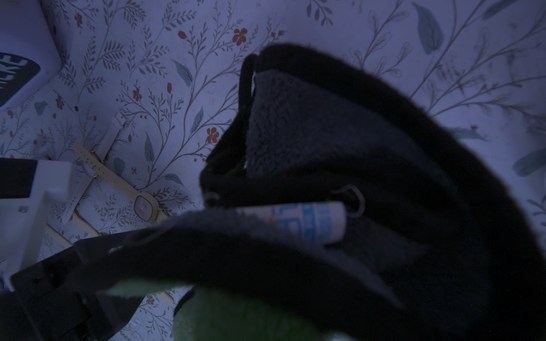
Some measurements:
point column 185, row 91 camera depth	20.2 centimetres
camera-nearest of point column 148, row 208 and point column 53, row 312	point column 53, row 312
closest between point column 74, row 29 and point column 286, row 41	point column 286, row 41
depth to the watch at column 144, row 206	24.3 centimetres
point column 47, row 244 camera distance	33.8 centimetres
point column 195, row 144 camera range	20.9 centimetres
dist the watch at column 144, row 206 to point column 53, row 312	12.3 centimetres
